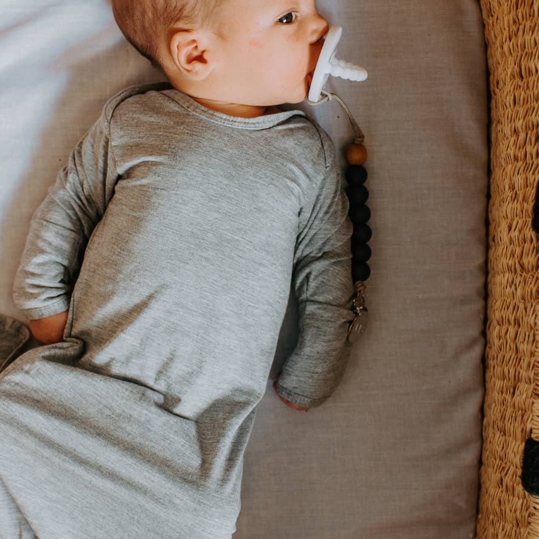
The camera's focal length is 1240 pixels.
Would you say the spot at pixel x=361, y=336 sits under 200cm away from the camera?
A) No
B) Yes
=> B
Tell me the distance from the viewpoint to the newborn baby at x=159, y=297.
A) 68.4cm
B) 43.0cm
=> A
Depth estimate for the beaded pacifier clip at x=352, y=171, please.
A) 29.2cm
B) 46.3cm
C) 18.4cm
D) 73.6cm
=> D
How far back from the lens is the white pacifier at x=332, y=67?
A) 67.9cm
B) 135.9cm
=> A
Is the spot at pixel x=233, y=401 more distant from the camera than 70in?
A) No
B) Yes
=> A
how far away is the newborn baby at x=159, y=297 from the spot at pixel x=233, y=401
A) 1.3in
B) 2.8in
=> B
